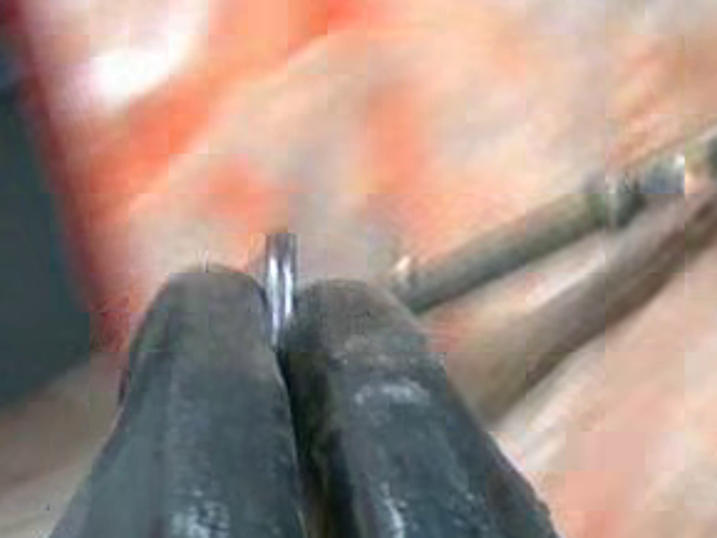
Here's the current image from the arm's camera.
point column 311, row 65 depth from viewpoint - 34.1cm
lens-to-point column 249, row 380 distance - 7.0cm
point column 296, row 132 camera depth - 34.6cm
depth at point column 393, row 373 - 7.4cm
point column 311, row 65 / point column 393, row 373 distance - 27.9cm
point column 336, row 420 depth from viewpoint - 6.9cm
point column 492, row 177 z-depth - 44.6cm
